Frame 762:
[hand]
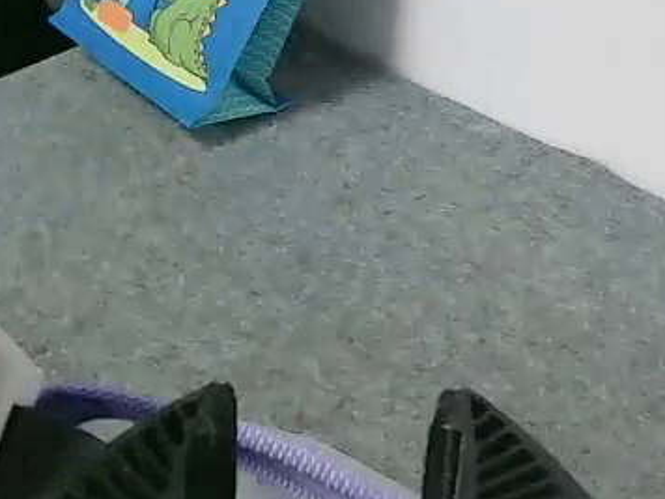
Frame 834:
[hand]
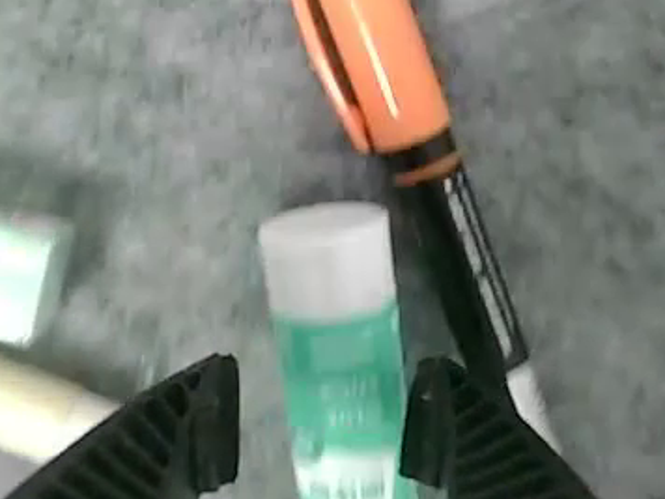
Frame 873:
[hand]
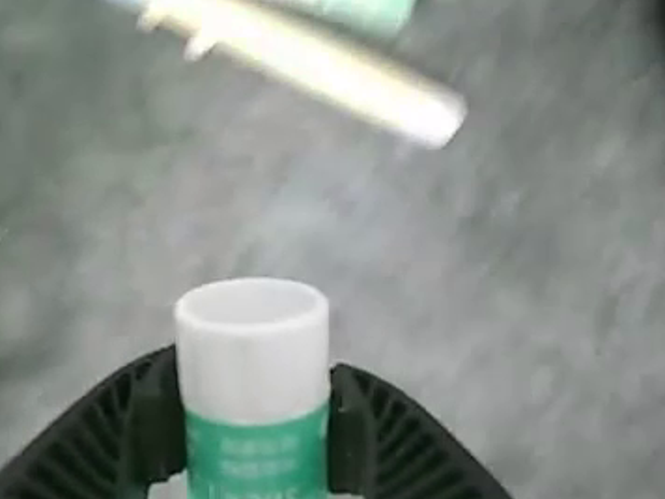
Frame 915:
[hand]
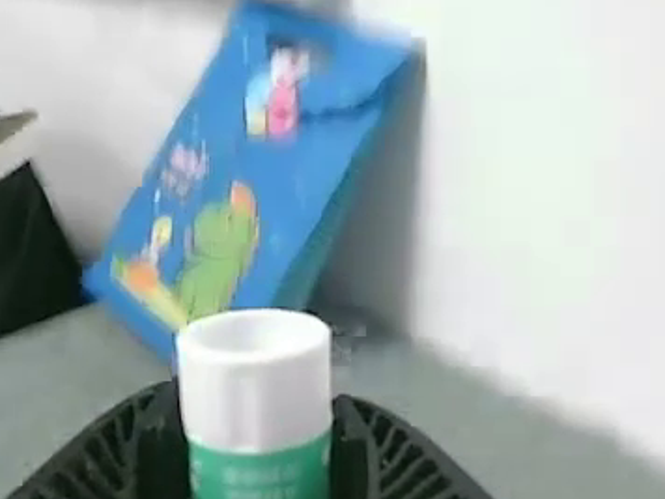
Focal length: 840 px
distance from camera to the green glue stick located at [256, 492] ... 0.116 meters
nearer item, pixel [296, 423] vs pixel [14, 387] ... pixel [296, 423]
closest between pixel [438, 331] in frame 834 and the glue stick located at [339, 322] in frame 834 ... the glue stick located at [339, 322] in frame 834
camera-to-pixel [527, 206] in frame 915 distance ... 0.540 meters
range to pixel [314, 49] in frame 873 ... 0.206 meters
